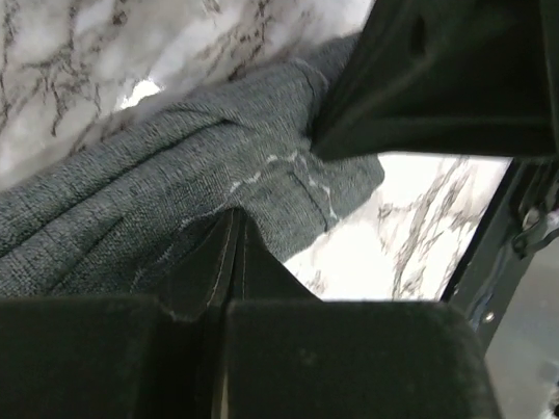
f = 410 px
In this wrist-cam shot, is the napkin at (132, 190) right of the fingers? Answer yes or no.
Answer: No.
